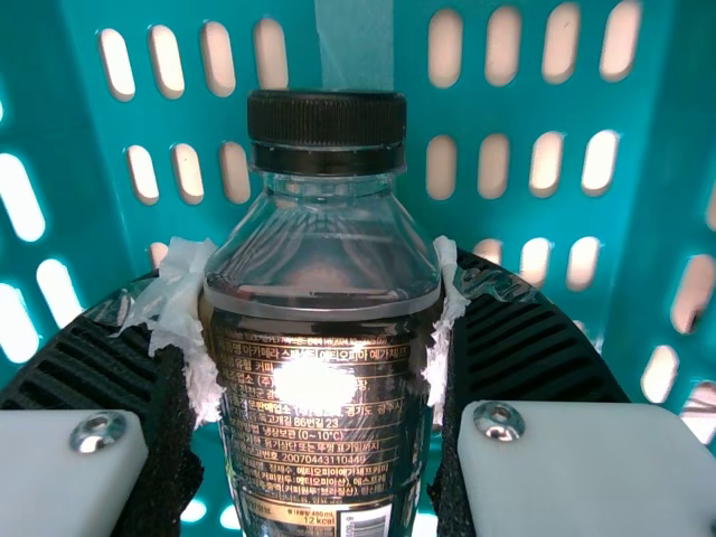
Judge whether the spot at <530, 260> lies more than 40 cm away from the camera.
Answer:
no
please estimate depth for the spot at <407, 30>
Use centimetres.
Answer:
Looks like 13.6 cm.
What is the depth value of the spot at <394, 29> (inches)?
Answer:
Looks like 5.4 in.
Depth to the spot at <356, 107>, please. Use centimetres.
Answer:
9.3 cm.
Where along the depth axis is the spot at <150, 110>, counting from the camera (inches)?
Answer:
That's 6.0 in.
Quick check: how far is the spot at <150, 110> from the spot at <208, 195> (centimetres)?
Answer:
Roughly 3.5 cm.
